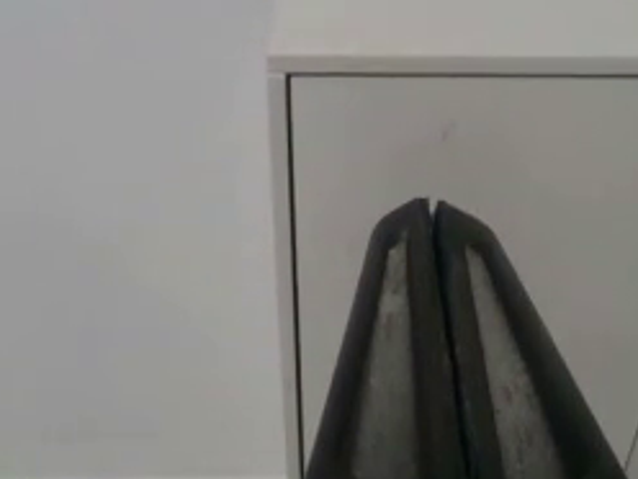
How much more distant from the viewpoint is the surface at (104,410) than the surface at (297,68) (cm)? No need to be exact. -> Roughly 49cm
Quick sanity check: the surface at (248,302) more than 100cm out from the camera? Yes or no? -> No
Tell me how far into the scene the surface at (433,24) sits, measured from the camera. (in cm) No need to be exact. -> Roughly 41cm
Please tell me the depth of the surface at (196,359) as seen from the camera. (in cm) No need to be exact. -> Roughly 82cm
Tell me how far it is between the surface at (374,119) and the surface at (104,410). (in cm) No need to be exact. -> Roughly 58cm
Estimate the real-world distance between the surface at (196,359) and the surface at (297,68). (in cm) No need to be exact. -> Roughly 50cm
